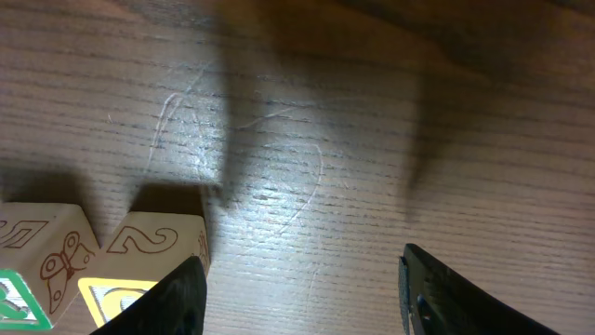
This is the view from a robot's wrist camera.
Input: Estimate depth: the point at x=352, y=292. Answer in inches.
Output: About 5.3 in.
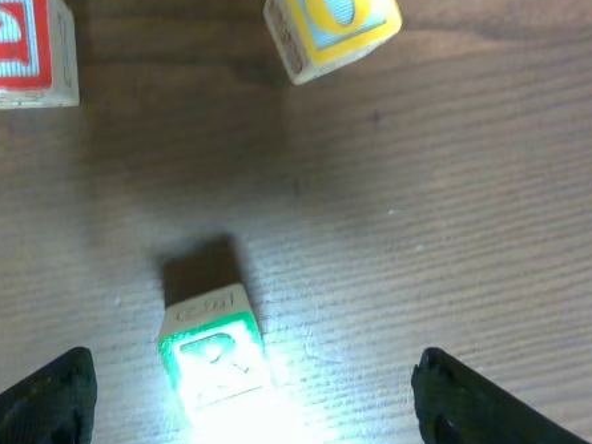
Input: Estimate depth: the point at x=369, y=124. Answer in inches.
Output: About 6.4 in.
